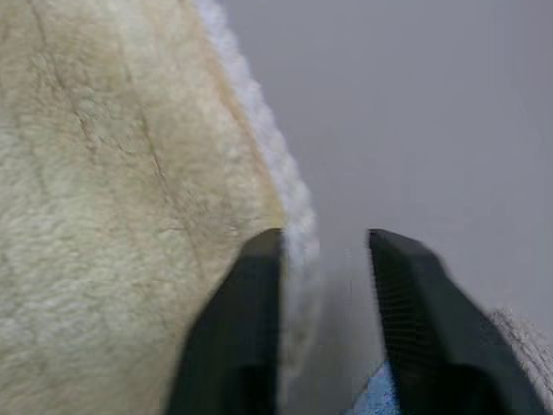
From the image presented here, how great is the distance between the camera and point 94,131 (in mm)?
89

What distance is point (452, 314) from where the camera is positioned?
0.07 metres

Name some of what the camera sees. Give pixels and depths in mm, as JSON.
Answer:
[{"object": "hem", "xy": [293, 221], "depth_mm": 102}]

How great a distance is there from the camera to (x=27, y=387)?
0.08 m

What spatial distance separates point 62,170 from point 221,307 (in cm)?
4.7

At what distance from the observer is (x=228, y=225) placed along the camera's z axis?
92mm

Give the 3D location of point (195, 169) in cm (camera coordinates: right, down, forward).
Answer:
(-1.9, -0.9, 9.6)

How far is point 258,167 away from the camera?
0.10 meters

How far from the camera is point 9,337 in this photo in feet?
0.25

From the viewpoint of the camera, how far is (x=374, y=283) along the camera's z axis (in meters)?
0.10

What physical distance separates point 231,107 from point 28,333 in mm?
66

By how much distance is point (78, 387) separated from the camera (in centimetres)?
8.1

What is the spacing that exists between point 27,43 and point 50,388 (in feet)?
0.24

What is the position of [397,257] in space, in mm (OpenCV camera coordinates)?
(25, 10, 81)

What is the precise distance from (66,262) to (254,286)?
0.134 feet
